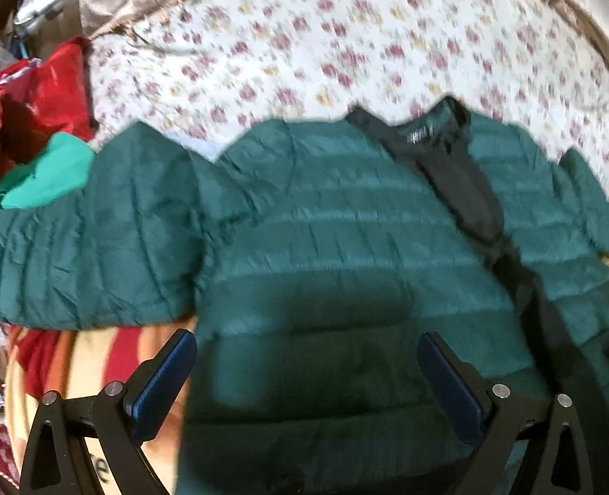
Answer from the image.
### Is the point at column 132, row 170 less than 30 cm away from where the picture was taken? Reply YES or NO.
YES.

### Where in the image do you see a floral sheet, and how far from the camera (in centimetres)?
column 353, row 57, 33.2 cm

